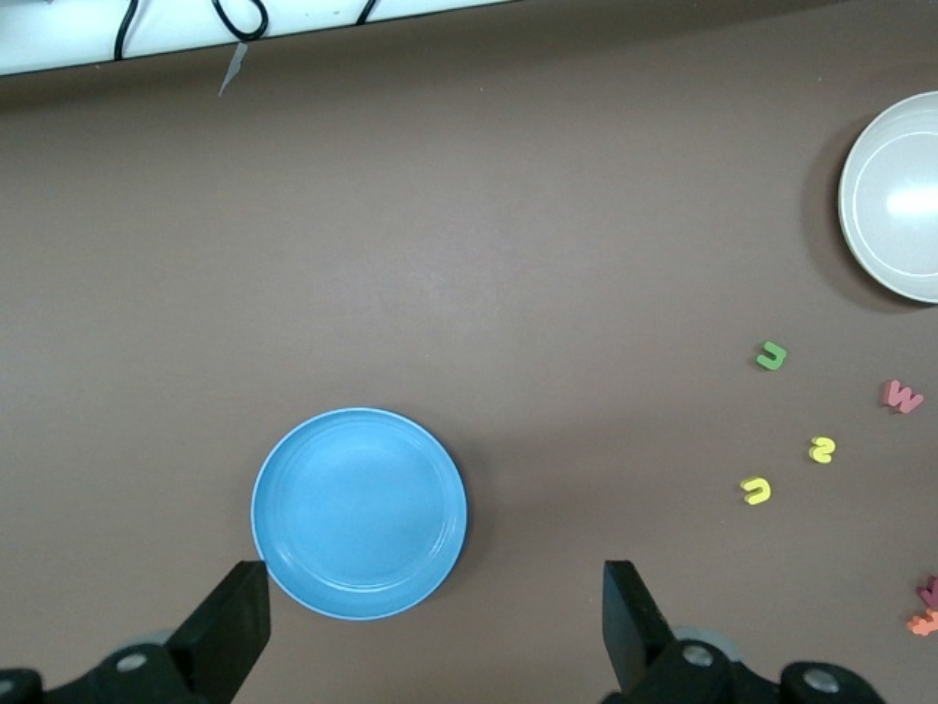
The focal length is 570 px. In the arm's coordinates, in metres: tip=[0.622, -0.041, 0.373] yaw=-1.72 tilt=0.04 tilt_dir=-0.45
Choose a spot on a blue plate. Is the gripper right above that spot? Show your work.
Blue plate: at (359, 514)
Spot straight below the gripper: (458, 404)
Gap right in the image ~ -0.095 m
Gap up in the image ~ -0.101 m
Image right, in the arm's axes = (cos(yaw), sin(yaw)) = (cos(-1.72), sin(-1.72)) = (-0.149, -0.989)
Image up, in the arm's axes = (-sin(yaw), cos(yaw)) = (0.989, -0.149)
Move = gap right * image right + gap up * image up = -0.095 * (-0.149, -0.989) + (-0.101) * (0.989, -0.149) = (-0.086, 0.109) m
New position = tip + move = (0.622, -0.041) + (-0.086, 0.109) = (0.536, 0.068) m
Length of the move = sqrt((-0.086)**2 + 0.109**2) = 0.139 m
Lined up (within 0.02 m)? 0.139 >= 0.02, so no
